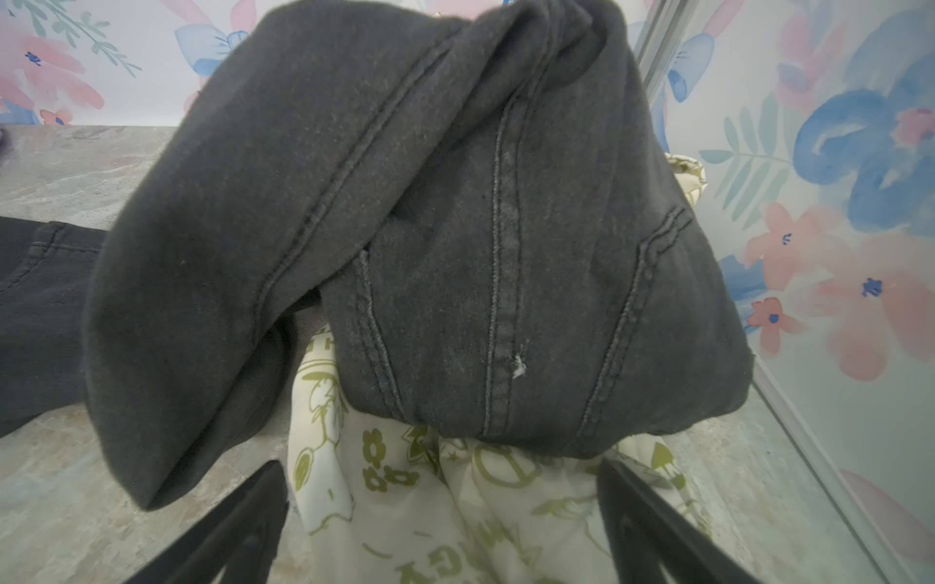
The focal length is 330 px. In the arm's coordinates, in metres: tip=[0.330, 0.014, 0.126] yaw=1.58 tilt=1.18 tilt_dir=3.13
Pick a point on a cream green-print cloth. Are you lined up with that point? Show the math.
Cream green-print cloth: at (420, 507)
Where the gripper would land if lowered straight down: (434, 509)
Gap right in the picture ≈ -0.006 m
Gap up in the picture ≈ 0.001 m
Picture right, in the arm's axes = (cos(yaw), sin(yaw)) = (cos(1.58), sin(1.58)) = (-0.009, 1.000)
Picture up, in the arm's axes = (-sin(yaw), cos(yaw)) = (-1.000, -0.009)
Move = gap right × picture right + gap up × picture up = -0.006 × (-0.009, 1.000) + 0.001 × (-1.000, -0.009) = (-0.001, -0.006) m
Goal = tip + move = (0.330, 0.014) + (-0.001, -0.006) = (0.329, 0.008) m
Length of the move = √((-0.001)² + (-0.006)²) = 0.006 m
Lined up (within 0.02 m)? 0.006 < 0.02, so yes
